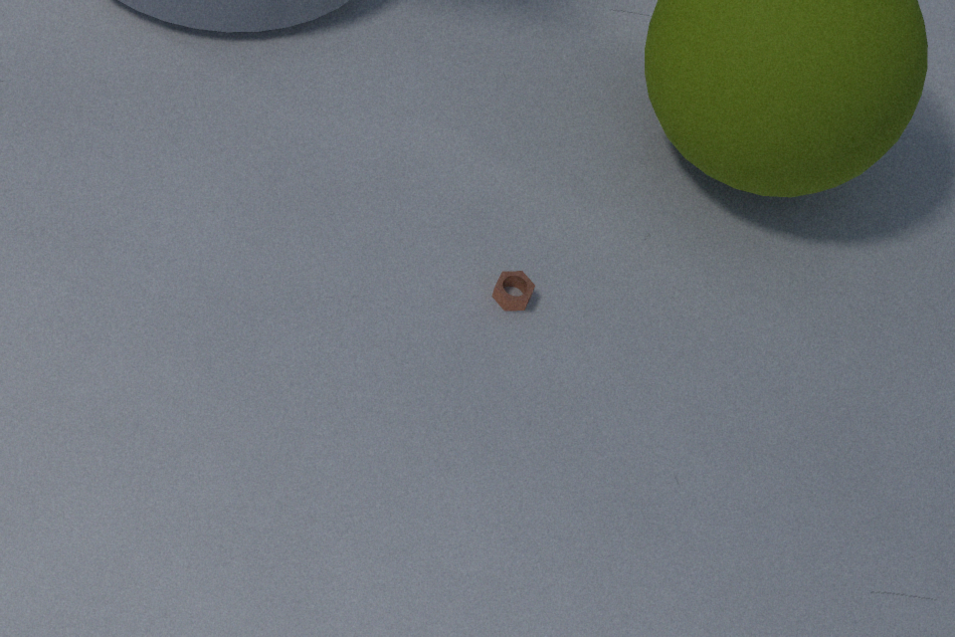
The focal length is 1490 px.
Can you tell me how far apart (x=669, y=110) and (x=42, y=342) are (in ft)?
0.578

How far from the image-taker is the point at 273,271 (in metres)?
0.392

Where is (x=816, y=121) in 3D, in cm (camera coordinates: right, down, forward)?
(8.8, -5.1, 38.6)

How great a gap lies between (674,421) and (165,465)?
130 mm

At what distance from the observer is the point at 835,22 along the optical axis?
0.381 metres

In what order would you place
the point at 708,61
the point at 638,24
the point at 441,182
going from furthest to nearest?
the point at 638,24
the point at 441,182
the point at 708,61

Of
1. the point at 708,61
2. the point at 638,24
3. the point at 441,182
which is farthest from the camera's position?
the point at 638,24

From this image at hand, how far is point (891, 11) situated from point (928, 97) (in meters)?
0.090

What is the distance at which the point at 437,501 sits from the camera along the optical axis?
0.363m

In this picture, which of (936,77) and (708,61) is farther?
(936,77)

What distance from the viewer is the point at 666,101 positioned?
1.332ft

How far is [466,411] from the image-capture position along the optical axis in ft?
1.242

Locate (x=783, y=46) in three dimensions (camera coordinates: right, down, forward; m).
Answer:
(0.078, -0.070, 0.381)

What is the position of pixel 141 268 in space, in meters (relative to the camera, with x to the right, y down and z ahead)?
(-0.087, -0.013, 0.386)

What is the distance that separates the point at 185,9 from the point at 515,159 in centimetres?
10.3

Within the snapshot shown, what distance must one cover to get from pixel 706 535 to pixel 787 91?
0.378ft

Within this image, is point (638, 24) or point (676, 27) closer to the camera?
point (676, 27)

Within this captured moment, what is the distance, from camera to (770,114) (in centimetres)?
38.6

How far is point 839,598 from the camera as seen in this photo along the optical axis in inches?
14.44

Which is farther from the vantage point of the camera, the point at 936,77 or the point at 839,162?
the point at 936,77

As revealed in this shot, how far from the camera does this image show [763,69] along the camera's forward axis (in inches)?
15.04

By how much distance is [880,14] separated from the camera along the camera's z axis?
386 millimetres

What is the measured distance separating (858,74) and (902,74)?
0.050 ft
